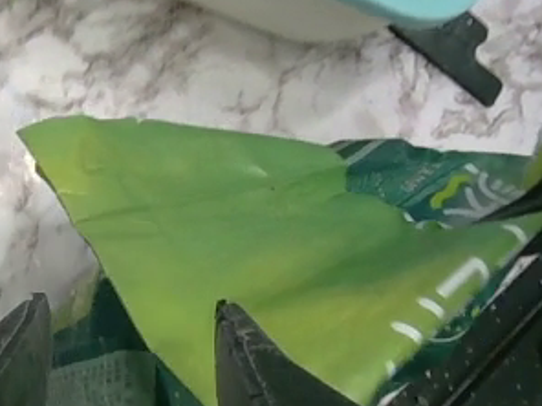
deeper object, point (x=244, y=96) vs point (x=535, y=297) - point (x=535, y=297)
d_depth(point (x=473, y=280), point (x=141, y=306)) - 3.2cm
depth to point (x=332, y=81) - 46.7cm
point (x=378, y=48) observed depth - 50.0cm
point (x=167, y=238) depth - 20.5cm
